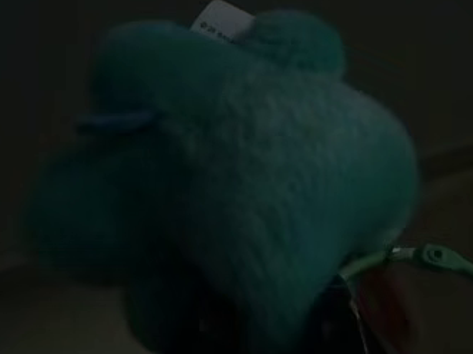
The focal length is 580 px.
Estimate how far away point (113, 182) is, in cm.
10.0
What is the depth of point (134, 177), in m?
0.098
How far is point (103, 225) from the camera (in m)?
0.101
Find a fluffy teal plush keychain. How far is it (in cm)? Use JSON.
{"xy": [232, 169], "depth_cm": 8.5}
